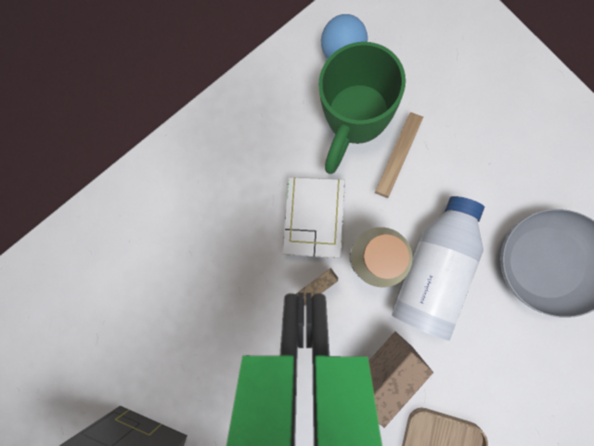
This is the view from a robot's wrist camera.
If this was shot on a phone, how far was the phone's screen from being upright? About 81 degrees
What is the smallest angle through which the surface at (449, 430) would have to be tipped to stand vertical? About 90 degrees
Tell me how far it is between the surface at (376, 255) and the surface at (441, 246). About 8.2 centimetres
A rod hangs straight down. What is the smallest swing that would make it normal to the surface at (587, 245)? About 32 degrees
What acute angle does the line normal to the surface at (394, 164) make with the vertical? About 1 degree
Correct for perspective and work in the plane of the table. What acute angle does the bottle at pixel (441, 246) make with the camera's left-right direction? About 68 degrees
